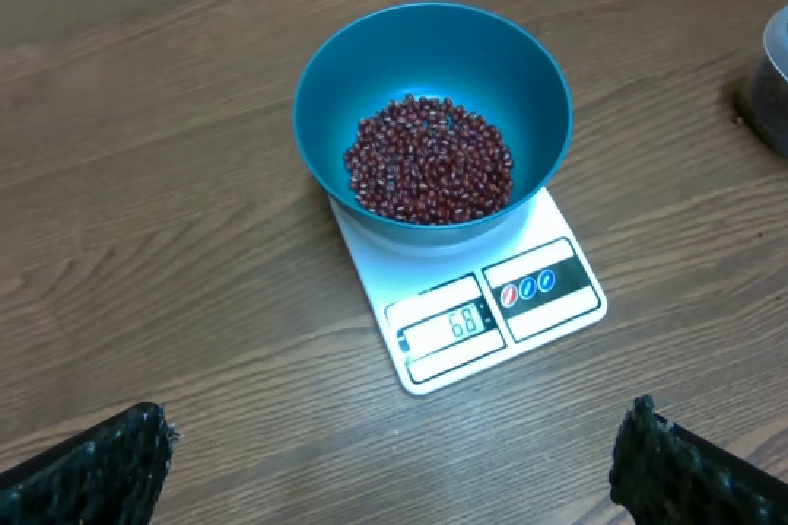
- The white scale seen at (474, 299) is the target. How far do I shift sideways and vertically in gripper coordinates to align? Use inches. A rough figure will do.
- right by 2 in / down by 4 in
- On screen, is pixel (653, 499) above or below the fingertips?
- below
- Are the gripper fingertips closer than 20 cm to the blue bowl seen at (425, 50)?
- nope
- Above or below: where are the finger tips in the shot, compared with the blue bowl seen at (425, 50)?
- below
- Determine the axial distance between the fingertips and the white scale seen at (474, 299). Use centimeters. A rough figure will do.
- around 21 cm
